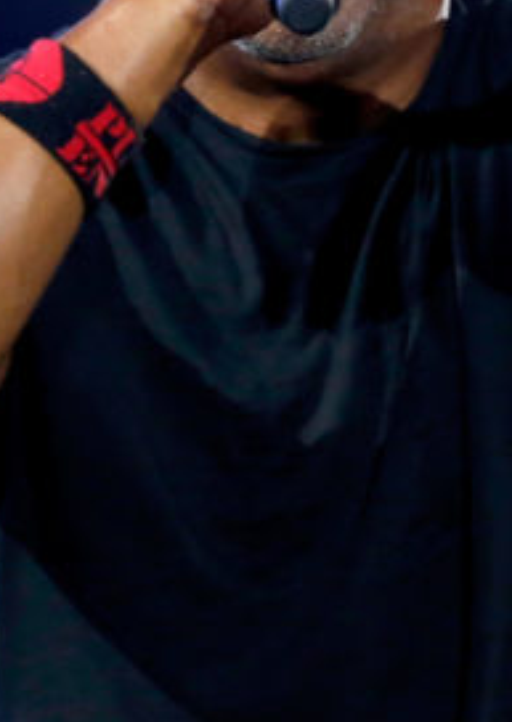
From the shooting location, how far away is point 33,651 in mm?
3053

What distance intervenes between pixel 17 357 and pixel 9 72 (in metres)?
0.27

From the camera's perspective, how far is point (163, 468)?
122 inches

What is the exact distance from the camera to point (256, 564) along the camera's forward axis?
3042 mm

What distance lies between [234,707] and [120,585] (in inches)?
5.4

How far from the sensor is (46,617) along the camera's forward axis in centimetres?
307

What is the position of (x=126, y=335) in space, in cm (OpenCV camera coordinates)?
(-10, -2, 316)

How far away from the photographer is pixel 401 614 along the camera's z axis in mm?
3033

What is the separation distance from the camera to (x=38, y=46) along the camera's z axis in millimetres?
2989

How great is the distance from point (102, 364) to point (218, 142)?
0.30m

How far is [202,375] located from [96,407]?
86 mm

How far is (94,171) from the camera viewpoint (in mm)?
2891

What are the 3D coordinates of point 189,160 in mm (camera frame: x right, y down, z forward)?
(-55, -166, 3354)

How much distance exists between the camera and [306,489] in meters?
3.07

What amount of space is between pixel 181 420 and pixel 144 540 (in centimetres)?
10

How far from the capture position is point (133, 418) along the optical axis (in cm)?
311

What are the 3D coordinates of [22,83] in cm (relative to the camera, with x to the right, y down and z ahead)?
(-17, -20, 295)

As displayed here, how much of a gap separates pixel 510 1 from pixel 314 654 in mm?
769
